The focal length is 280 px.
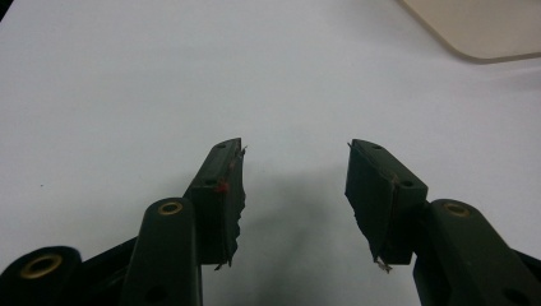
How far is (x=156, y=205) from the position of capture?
7.0 centimetres

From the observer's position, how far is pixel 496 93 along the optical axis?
0.578 feet

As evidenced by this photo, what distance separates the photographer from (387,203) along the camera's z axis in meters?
0.073

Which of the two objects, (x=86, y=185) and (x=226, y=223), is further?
(x=86, y=185)

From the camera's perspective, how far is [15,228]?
11.1 centimetres

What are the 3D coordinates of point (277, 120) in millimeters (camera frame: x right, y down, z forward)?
(4, -18, 153)

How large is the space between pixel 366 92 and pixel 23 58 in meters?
0.212

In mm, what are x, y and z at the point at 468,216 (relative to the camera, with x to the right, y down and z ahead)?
(47, 15, 66)

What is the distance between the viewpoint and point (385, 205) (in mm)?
74

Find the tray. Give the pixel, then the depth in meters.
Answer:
[485, 32], 0.217 meters

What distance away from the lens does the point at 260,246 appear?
11.3 cm

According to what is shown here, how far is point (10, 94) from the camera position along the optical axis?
0.151 metres

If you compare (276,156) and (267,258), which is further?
(276,156)

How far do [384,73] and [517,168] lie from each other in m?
0.090

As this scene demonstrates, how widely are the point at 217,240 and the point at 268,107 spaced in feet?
0.323

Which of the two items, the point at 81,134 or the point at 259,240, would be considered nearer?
the point at 259,240

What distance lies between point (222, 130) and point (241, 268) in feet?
0.231

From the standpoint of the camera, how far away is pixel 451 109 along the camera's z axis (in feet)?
0.543
